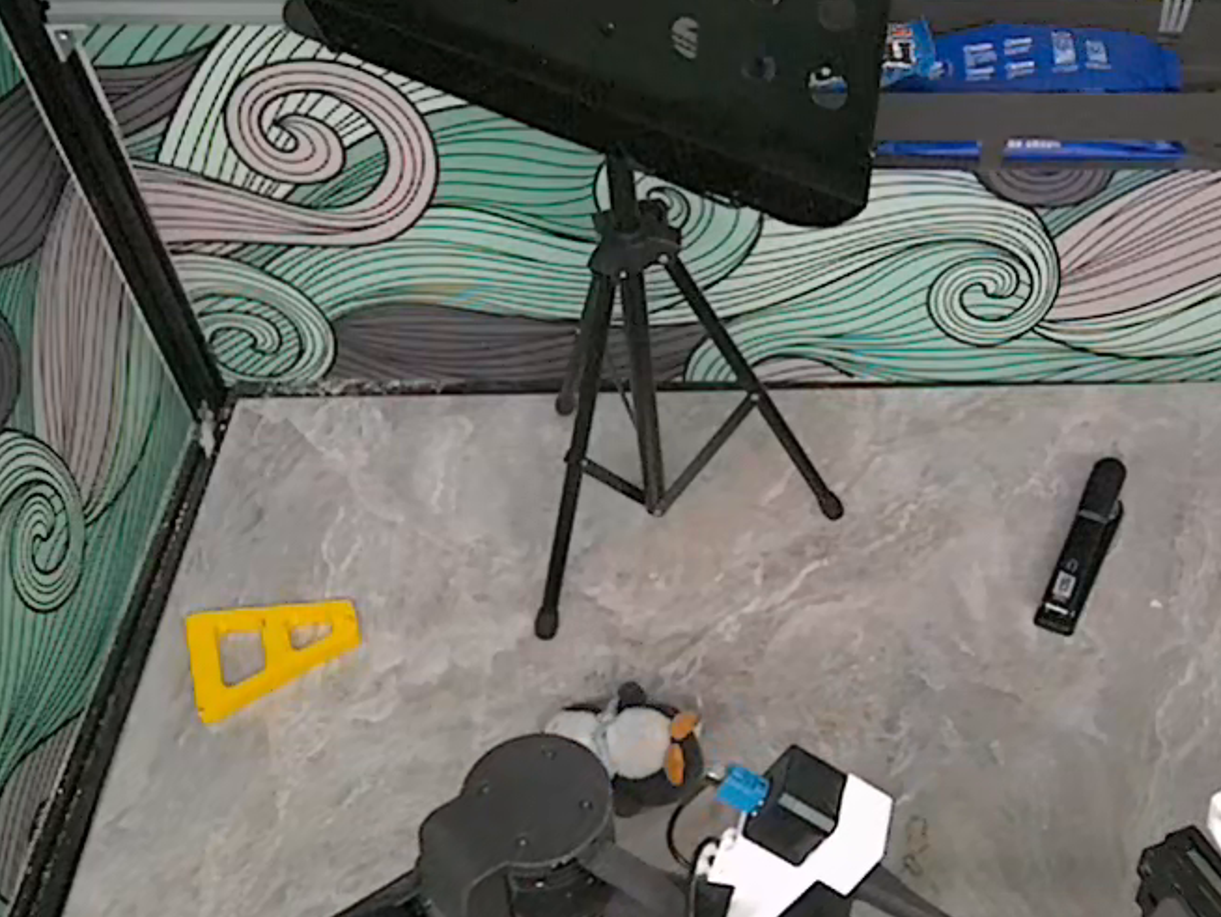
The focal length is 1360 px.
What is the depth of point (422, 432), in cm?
120.8
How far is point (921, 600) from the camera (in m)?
1.09
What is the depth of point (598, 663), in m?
1.04
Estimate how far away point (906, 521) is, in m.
1.14
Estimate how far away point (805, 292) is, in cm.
119.7
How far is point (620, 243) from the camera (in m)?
0.91
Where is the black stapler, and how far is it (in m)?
(1102, 501), 1.086 m
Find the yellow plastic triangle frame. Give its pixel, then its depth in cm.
(247, 656), 103.7 cm
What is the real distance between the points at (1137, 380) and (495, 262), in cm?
59.3
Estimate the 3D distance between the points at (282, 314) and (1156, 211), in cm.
77.0
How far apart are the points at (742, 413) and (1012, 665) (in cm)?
28.3
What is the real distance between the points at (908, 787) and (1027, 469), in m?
0.33
